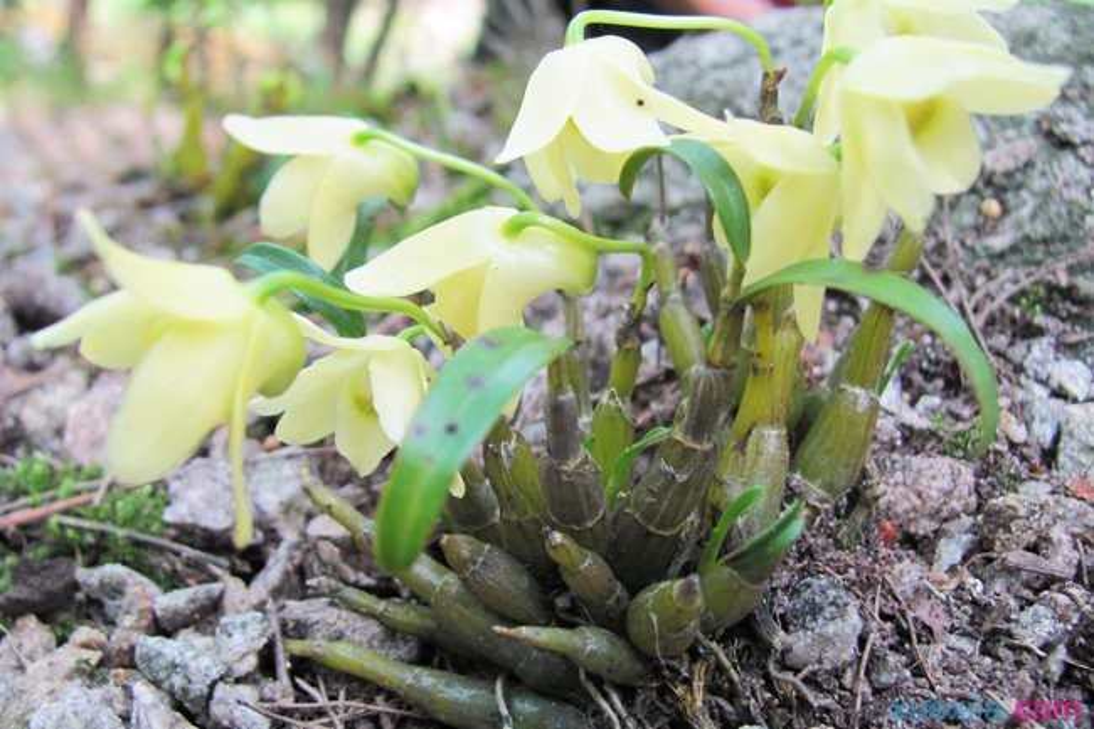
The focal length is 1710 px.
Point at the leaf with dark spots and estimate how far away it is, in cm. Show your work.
Position in the image: (453, 433)
Edge pixels: (376, 558), (520, 327)
Size in the image = √((520 - 376)² + (558 - 327)²) = 272 px
Real size ≈ 3.5 cm
Depth = focal length × real size / size in the image = 1710 × 3.5 / 272 = 22.0 cm
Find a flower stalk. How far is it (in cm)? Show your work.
Position in the image: (670, 26)
Edge pixels: (573, 19), (766, 39)
Size in the image = √((766 - 573)² + (39 - 19)²) = 194 px
Real size ≈ 2.9 cm
Depth = focal length × real size / size in the image = 1710 × 2.9 / 194 = 25.6 cm
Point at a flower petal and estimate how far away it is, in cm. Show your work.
Position in the image: (953, 74)
Edge pixels: (849, 66), (1061, 85)
Size in the image = √((1061 - 849)² + (85 - 66)²) = 213 px
Real size ≈ 2.8 cm
Depth = focal length × real size / size in the image = 1710 × 2.8 / 213 = 22.5 cm
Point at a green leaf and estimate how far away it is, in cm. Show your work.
Position in the image: (911, 307)
Edge pixels: (796, 263), (998, 388)
Size in the image = √((998 - 796)² + (388 - 263)²) = 238 px
Real size ≈ 3.2 cm
Depth = focal length × real size / size in the image = 1710 × 3.2 / 238 = 23.0 cm
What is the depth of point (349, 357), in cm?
25.6
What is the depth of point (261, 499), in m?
0.333
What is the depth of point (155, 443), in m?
0.227
